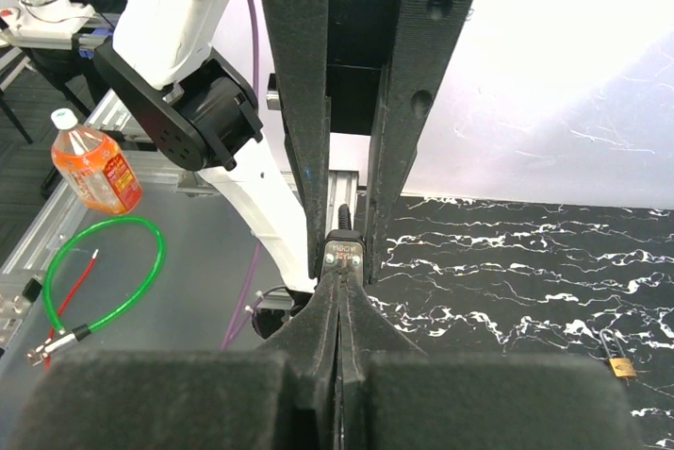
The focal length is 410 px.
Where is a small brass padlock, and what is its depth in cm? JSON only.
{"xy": [622, 360], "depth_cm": 58.9}
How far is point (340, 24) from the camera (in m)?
0.145
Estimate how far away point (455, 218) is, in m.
0.760
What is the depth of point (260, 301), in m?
0.634
